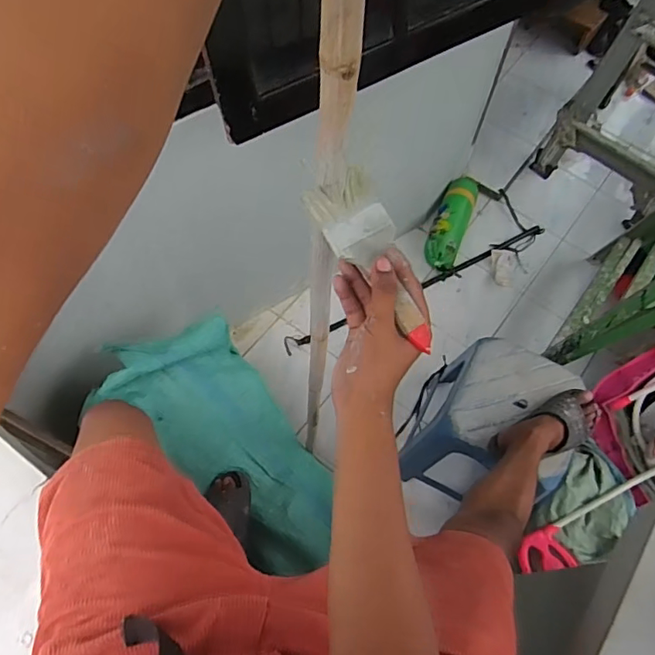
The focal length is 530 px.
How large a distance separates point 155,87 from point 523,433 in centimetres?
106.1

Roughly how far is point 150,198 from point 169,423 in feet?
1.816

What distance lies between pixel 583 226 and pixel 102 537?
2058 mm

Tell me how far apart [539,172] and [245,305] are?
4.215 ft

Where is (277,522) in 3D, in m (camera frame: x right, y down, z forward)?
(-0.107, 0.415, 1.109)

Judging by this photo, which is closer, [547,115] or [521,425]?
[521,425]

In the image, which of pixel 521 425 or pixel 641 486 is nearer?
pixel 521 425

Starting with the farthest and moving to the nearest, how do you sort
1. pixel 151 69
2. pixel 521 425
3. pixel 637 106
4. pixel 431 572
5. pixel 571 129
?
pixel 637 106
pixel 571 129
pixel 521 425
pixel 431 572
pixel 151 69

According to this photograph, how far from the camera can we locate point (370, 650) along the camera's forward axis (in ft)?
1.235

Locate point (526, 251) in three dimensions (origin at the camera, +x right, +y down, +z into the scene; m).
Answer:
(0.714, -0.271, 1.920)

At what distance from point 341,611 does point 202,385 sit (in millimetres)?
840

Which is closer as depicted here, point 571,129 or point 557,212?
point 571,129

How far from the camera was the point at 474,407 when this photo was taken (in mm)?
1198

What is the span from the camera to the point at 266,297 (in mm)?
1698

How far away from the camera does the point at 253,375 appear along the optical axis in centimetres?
125.0

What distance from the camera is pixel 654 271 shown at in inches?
51.00

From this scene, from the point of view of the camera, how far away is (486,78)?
5.472ft

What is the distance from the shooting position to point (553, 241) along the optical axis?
6.329 feet

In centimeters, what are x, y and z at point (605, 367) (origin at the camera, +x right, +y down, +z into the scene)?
(86.3, 12.6, 165.0)

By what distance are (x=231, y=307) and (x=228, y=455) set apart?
0.583 m

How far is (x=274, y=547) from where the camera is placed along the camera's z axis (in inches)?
42.78

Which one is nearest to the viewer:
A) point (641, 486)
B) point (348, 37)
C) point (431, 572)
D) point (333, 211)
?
point (348, 37)

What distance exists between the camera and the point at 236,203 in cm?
149.9
